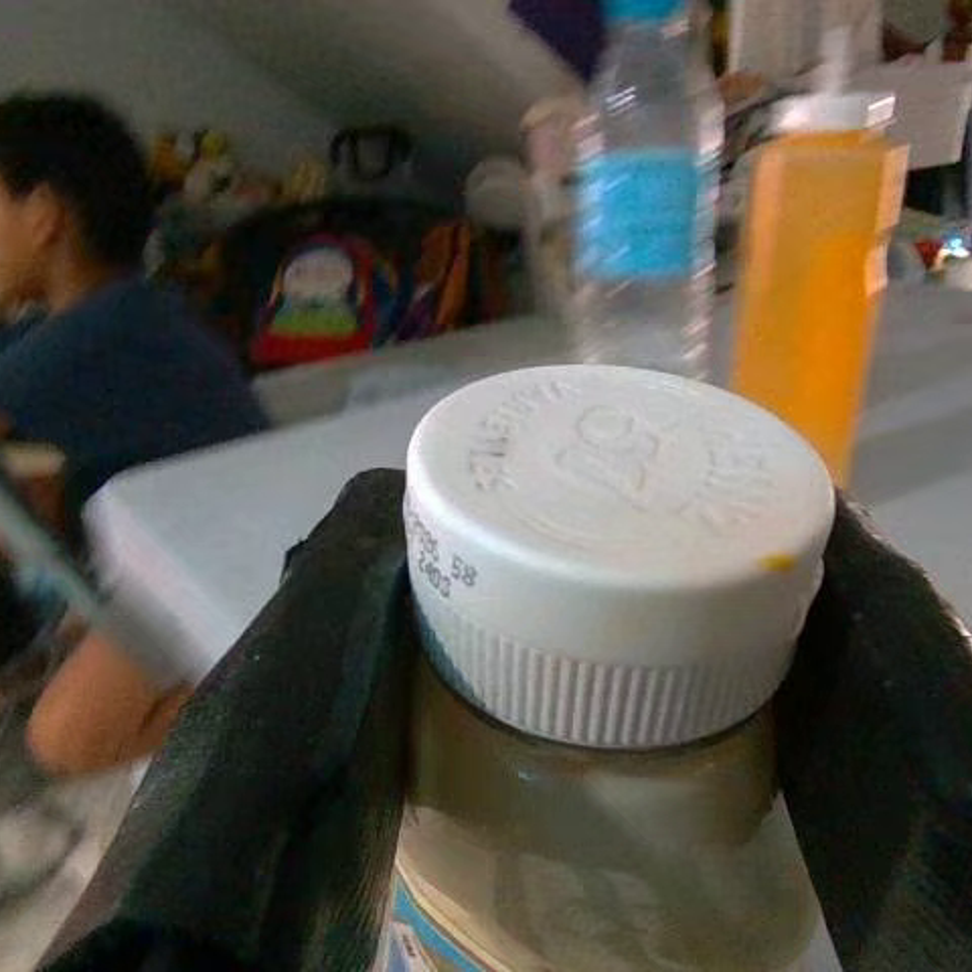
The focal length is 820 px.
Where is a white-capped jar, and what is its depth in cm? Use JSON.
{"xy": [620, 525], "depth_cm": 6.2}
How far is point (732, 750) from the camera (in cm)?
7.0
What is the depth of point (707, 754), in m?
0.069
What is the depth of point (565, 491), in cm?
6.6
